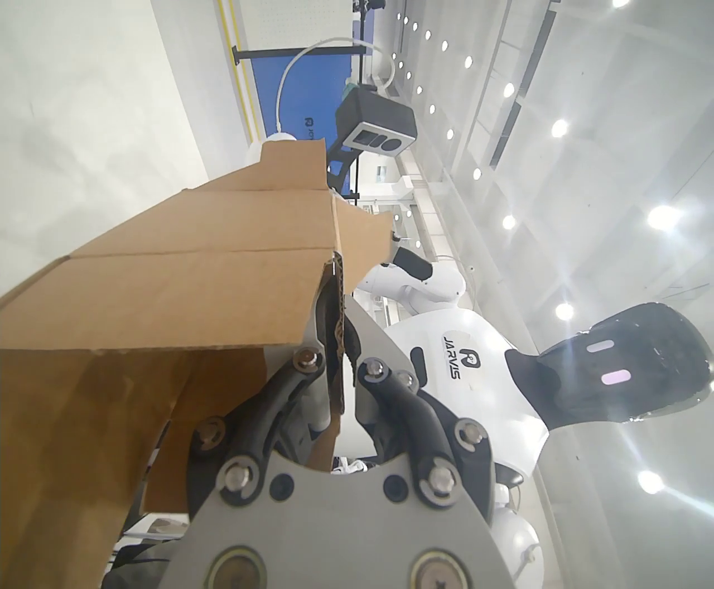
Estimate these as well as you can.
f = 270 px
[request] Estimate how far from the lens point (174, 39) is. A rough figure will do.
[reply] 1.4m.
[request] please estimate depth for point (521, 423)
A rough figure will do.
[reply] 0.4m.
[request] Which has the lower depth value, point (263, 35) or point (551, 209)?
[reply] Point (263, 35).
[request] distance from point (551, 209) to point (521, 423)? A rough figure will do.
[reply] 4.6m.
